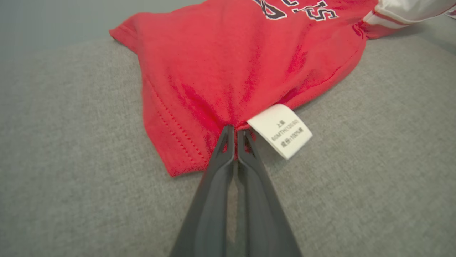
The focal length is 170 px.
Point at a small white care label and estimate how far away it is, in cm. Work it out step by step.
Position in the image: (278, 123)
Opposite edges: (264, 110), (300, 147)
Span in the image = √((300 - 264)² + (147 - 110)²) = 52 px
True span ≈ 2.8 cm
Depth = focal length × true span / span in the image = 170 × 2.8 / 52 = 9.2 cm
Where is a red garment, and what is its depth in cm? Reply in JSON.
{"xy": [238, 55], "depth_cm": 12.7}
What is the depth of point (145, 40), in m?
0.139
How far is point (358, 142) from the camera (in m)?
0.105
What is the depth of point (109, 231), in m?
0.073
